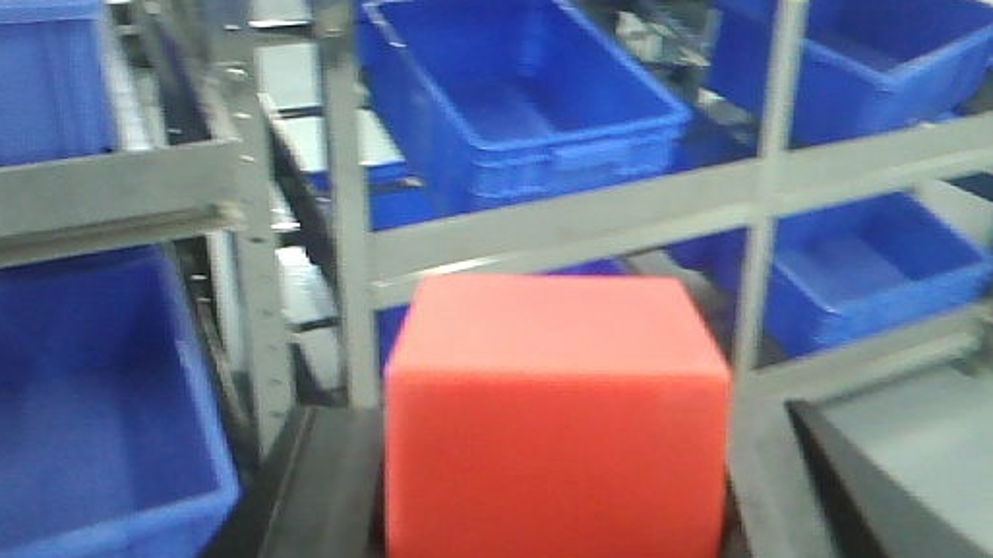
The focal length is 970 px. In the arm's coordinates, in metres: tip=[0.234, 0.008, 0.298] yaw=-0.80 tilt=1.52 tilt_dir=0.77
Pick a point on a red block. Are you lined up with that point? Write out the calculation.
Red block: pixel (558, 475)
Spot straight below the gripper: (543, 451)
Error right in the image ≈ 0.001 m
Error up in the image ≈ -0.013 m
Image right, in the arm's axes = (cos(yaw), sin(yaw)) = (cos(-0.80), sin(-0.80)) = (0.697, -0.717)
Image up, in the arm's axes = (-sin(yaw), cos(yaw)) = (0.717, 0.697)
Move = error right × image right + error up × image up = 0.001 × (0.697, -0.717) + (-0.013) × (0.717, 0.697) = (-0.009, -0.010) m
New position = tip + move = (0.234, 0.008) + (-0.009, -0.010) = (0.225, -0.002) m
Distance to move = √((-0.009)² + (-0.010)²) = 0.013 m
Lined up (within 0.02 m)? 0.013 < 0.02, so yes
